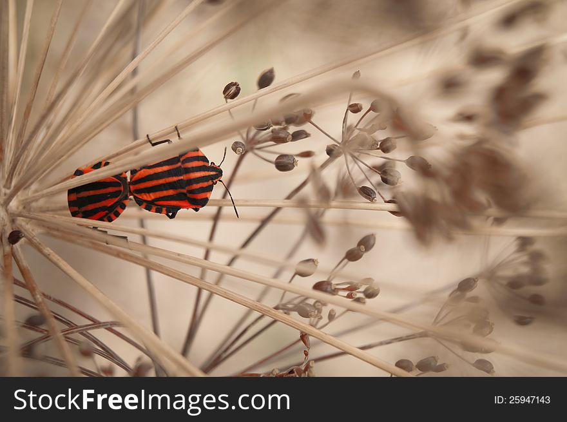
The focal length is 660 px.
distance camera the spot at 560,247
In cm, please. Number only.
8.3
distance camera the spot at 185,197
In cm, please. Number only.
7.9
Depth check: which is nearer the camera, the spot at 459,180 or the spot at 421,33?
spot at 459,180
Estimate the camera's range to the curved dry stem located at 116,310. In cm, please. Number only.
6.9
How far are the curved dry stem located at 116,310 and the spot at 560,247 from each other in cm? Number only.
5.5
